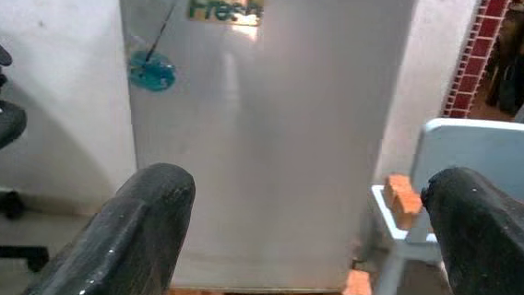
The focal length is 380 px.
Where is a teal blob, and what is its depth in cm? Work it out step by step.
Location: (152, 74)
Opposite edges: (128, 70), (174, 70)
Size in the image = 174 − 128 = 46 px
True size ≈ 7.4 cm
Distance = focal length × true size ÷ size in the image = 380 × 7.4 ÷ 46 = 61.1 cm
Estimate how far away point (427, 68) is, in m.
1.025
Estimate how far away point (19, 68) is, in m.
1.071
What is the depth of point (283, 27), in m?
0.576
